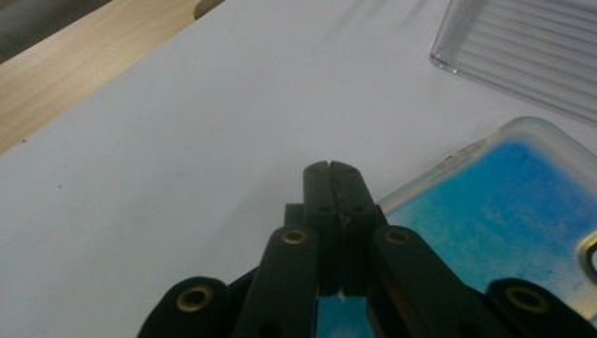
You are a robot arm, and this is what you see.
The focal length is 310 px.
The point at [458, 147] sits 13cm from the camera.
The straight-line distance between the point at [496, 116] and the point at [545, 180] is 4cm.
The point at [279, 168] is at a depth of 13cm.
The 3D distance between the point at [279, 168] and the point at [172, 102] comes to 7cm.
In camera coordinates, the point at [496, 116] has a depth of 14cm.
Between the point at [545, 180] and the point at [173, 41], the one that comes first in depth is the point at [545, 180].
